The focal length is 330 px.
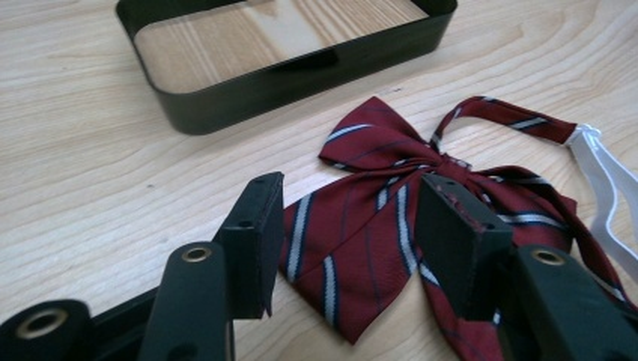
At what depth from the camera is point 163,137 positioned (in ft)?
0.58

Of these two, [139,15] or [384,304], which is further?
[139,15]

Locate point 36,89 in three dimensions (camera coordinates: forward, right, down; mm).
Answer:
(187, -163, -53)

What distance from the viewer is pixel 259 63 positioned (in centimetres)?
20.0

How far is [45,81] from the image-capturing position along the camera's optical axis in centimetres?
19.1

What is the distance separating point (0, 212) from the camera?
0.482ft

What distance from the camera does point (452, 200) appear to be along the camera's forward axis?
82 mm

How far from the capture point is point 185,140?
0.579ft

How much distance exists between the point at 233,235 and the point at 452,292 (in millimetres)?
54

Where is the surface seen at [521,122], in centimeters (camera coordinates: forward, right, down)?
(19.5, 12.1, -3.5)

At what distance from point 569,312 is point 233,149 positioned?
15.5 cm

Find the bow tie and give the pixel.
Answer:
[376,226]

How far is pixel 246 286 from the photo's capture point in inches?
2.95

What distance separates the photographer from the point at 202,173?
166 mm

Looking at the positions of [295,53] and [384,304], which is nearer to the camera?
[384,304]

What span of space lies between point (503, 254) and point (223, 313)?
0.189 ft

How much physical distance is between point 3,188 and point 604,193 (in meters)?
0.30

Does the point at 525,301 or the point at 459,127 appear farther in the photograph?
the point at 459,127
